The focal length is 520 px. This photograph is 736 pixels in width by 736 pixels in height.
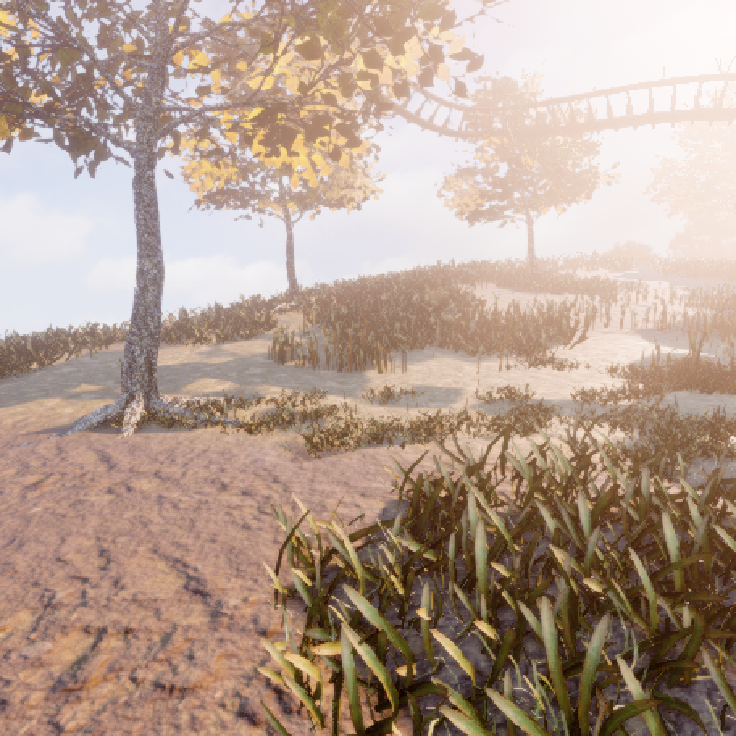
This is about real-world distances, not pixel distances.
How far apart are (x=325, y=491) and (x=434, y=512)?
1988mm

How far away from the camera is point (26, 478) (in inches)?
320

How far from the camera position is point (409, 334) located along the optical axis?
20.0 meters

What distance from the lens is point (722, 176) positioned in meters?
48.8

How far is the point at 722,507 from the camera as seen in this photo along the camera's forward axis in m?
6.23

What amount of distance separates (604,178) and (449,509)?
30.4 metres

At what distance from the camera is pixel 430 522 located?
225 inches

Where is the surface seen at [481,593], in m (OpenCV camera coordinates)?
(0.89, 1.77, 4.08)

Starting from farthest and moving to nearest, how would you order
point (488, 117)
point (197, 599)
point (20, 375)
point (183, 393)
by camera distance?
point (488, 117) > point (20, 375) > point (183, 393) > point (197, 599)

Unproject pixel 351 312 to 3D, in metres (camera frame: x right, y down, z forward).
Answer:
(-0.77, -2.49, 23.09)

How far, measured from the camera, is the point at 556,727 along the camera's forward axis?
316 cm

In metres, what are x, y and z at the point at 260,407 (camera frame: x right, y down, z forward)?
(-2.57, 0.95, 12.31)

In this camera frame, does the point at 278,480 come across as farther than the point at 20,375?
No

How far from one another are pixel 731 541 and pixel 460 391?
8.95 metres

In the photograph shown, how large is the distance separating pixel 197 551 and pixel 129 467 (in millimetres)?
3613

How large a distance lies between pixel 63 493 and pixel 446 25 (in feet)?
40.7

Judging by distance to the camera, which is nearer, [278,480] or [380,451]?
[278,480]

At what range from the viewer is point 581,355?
1693cm

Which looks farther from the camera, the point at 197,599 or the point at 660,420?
the point at 660,420

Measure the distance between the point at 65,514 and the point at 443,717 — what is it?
5.61 metres

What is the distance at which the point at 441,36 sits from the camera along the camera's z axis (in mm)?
13099

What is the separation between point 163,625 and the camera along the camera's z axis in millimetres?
4315

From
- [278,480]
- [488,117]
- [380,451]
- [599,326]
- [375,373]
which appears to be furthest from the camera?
[488,117]
